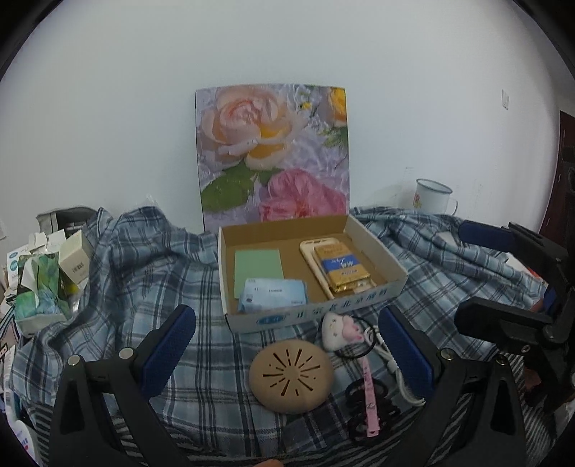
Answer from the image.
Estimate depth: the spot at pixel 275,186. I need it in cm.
40.3 cm.

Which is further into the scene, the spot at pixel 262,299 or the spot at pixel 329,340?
The spot at pixel 262,299 is further away.

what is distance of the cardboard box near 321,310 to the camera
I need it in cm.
Close to 23.9 cm.

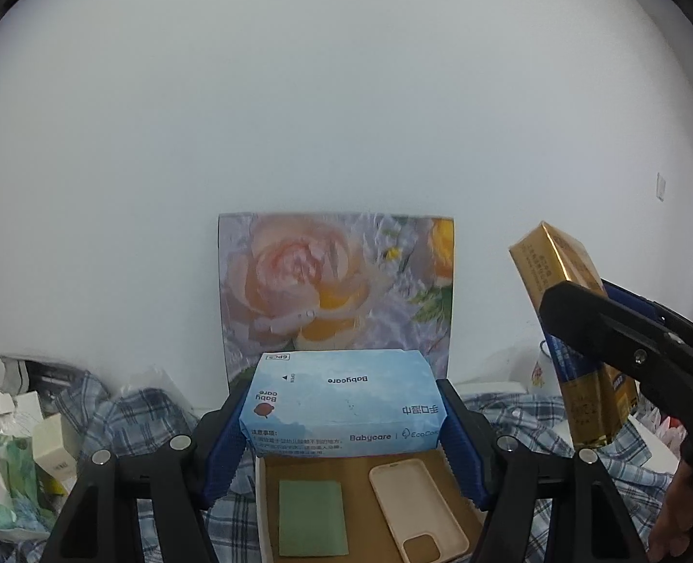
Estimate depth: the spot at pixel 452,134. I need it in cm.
36.1 cm.

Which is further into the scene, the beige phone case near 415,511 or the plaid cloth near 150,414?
The plaid cloth is further away.

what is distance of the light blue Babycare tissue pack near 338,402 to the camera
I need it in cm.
Close to 9.4 cm.

